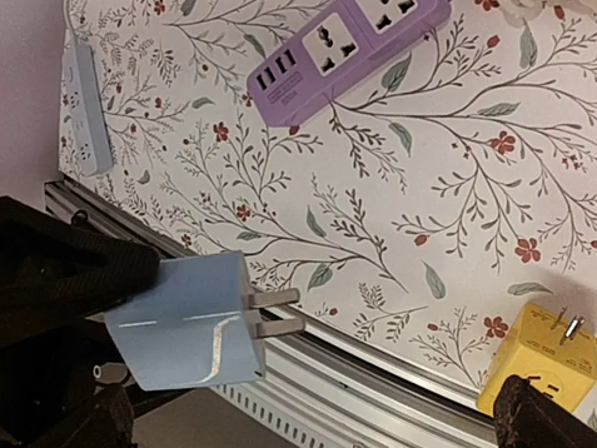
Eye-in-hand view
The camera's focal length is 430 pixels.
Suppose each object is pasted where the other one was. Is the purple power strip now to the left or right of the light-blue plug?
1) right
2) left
2)
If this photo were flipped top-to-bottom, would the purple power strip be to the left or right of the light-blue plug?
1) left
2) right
2)
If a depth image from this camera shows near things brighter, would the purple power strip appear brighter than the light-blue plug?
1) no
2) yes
1)
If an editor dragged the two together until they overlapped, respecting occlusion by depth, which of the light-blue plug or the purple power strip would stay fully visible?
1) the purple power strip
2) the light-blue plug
2)
